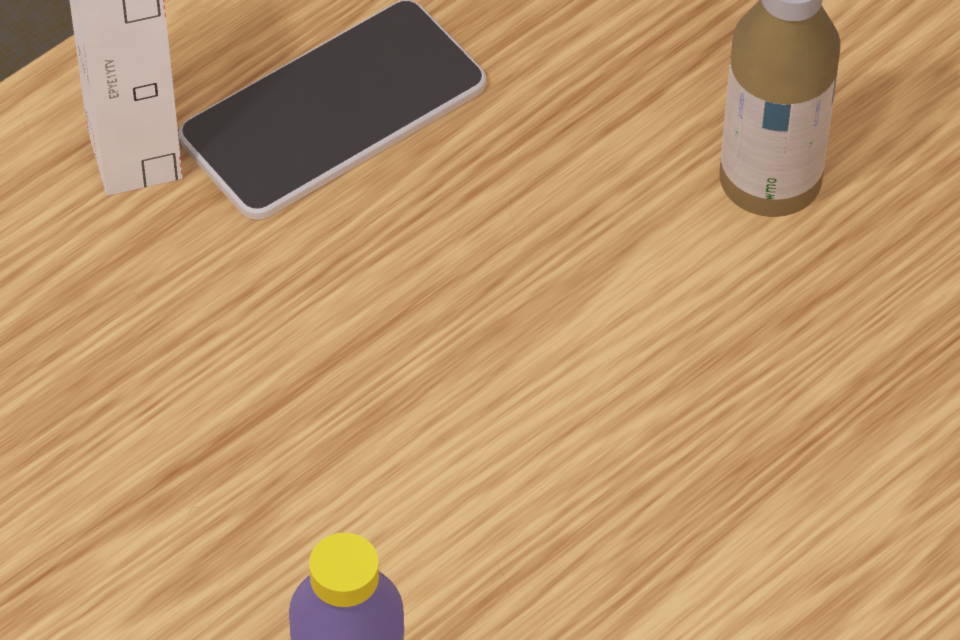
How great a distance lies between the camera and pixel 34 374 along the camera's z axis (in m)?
1.761

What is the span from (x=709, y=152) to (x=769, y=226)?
56 millimetres

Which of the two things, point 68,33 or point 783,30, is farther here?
point 68,33

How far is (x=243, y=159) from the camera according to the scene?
1.831 metres

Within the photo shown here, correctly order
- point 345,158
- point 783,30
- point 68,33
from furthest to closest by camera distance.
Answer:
point 68,33, point 345,158, point 783,30

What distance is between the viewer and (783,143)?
1.771 meters

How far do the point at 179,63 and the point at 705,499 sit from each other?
385mm

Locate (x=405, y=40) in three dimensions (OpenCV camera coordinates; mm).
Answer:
(-40, -149, 1878)

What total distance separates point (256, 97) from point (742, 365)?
29.8 centimetres

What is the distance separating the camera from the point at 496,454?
1.735 metres

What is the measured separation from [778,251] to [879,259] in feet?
0.169

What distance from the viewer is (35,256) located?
1804 millimetres

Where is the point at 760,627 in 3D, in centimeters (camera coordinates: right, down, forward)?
(13.3, 14.6, 167.8)

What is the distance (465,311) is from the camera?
1.785 metres

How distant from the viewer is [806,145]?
5.833ft

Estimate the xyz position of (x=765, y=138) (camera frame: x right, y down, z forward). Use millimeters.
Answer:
(143, -91, 1770)

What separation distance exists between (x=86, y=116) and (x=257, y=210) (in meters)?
0.106

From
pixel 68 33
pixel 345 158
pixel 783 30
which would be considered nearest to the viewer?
pixel 783 30

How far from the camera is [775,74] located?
1.732m

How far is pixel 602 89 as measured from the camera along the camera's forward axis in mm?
1870

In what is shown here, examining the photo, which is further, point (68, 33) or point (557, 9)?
point (68, 33)

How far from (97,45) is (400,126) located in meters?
0.188
